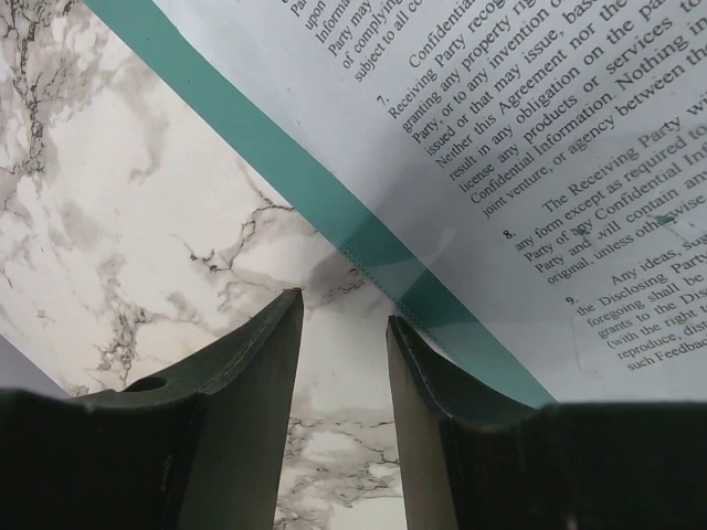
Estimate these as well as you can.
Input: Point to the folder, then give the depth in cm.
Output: (277, 167), 13.6 cm
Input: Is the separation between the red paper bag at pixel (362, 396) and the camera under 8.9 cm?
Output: I'd need a view that shows the red paper bag, and this one doesn't.
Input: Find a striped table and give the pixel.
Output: I can't answer that: there isn't a striped table in the photo.
